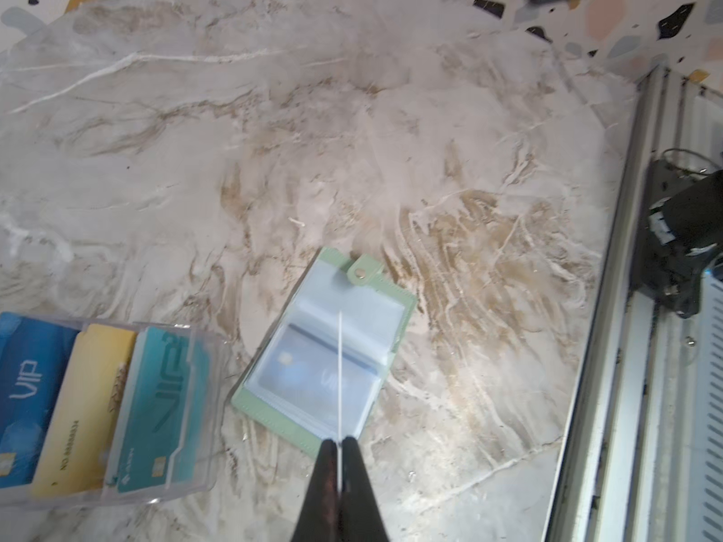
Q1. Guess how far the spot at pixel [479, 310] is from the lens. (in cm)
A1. 31.4 centimetres

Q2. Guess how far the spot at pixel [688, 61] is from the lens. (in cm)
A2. 54.6 centimetres

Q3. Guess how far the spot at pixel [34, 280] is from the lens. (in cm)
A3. 24.1 centimetres

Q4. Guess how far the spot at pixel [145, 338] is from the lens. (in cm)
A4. 19.1 centimetres

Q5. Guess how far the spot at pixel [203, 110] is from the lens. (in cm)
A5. 34.7 centimetres

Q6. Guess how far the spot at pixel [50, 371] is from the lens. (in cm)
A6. 17.9 centimetres

